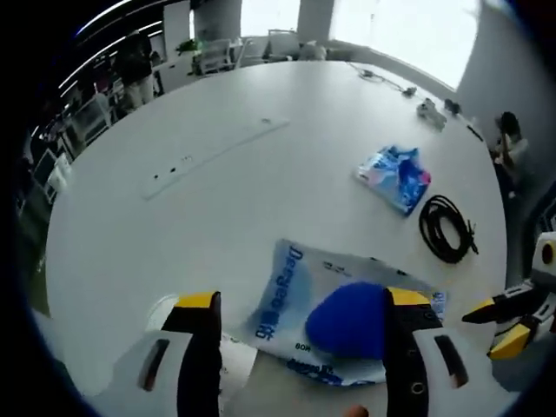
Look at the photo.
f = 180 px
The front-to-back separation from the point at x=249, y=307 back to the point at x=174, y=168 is 9.3cm.
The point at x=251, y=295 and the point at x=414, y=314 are 14.1cm apart.
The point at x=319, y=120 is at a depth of 35.1cm.
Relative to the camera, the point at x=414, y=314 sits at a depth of 7.3cm.
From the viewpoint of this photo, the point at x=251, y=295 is 16.1cm away.
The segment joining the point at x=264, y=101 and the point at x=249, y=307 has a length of 44.4cm.
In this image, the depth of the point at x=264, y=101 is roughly 39.5cm.
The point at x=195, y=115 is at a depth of 35.2cm.
